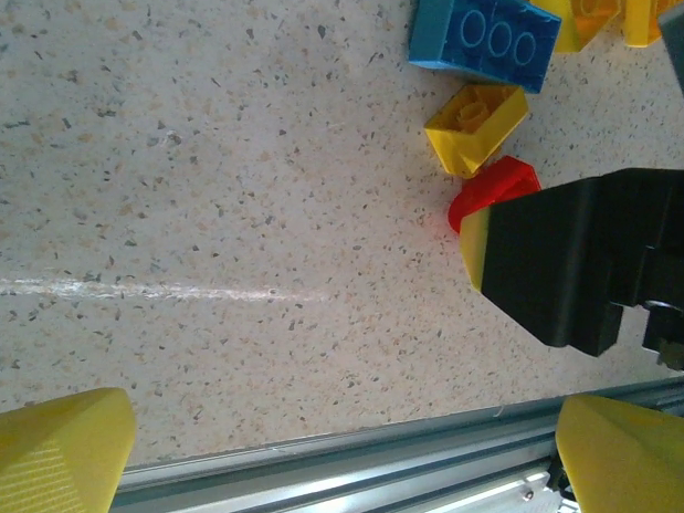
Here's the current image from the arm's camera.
Give me the range from the camera to the aluminium rail seen at 349,473. I need it in millimetres.
266 mm

From where the camera is, is the spot at pixel 60,30 the more distant one compared to the spot at pixel 330,169? Reply YES or NO.
NO

What's the depth to the blue lego seen at 487,38? I need it in millimetres.
172 mm

